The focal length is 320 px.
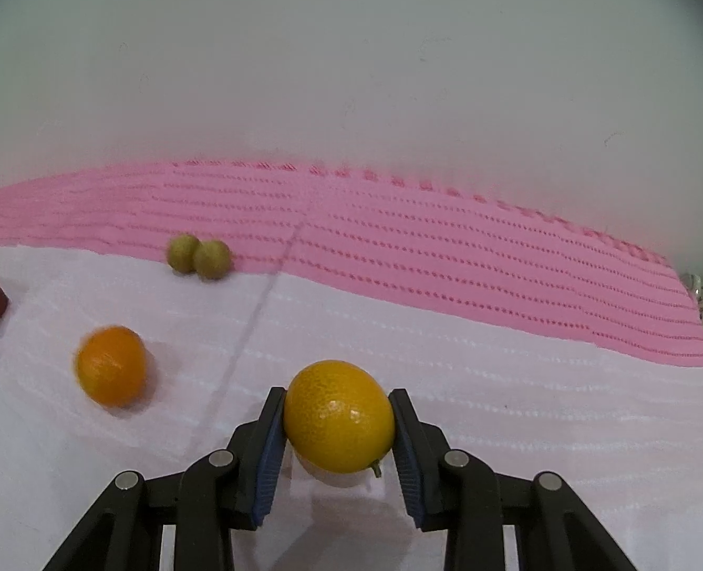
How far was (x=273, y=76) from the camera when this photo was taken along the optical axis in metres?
0.237

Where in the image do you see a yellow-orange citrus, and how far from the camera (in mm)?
(338, 416), 92 mm

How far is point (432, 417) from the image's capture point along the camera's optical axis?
0.140 metres

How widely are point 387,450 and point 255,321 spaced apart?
101 millimetres

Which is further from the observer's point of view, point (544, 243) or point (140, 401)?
point (544, 243)

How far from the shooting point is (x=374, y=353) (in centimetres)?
16.2

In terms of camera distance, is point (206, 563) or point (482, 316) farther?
point (482, 316)

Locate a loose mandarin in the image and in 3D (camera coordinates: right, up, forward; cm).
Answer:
[109,373], at (-10.3, -3.5, 10.5)

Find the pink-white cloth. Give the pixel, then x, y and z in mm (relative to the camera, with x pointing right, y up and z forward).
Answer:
(497, 359), at (84, -40, 167)

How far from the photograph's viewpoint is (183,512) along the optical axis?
51 millimetres

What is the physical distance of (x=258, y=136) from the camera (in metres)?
0.277

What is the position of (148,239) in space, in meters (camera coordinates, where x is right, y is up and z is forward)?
(-0.153, 0.038, 0.209)

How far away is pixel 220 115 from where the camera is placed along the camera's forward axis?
0.264 metres

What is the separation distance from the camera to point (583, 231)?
270mm

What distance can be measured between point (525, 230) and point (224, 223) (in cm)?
25.0

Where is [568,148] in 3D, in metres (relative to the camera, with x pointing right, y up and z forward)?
(0.208, 0.136, 0.239)

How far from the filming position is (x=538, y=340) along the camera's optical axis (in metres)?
0.181

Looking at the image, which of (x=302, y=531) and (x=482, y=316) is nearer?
(x=302, y=531)

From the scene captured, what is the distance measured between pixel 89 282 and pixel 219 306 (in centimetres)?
11.2

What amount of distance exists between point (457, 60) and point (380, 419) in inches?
10.64
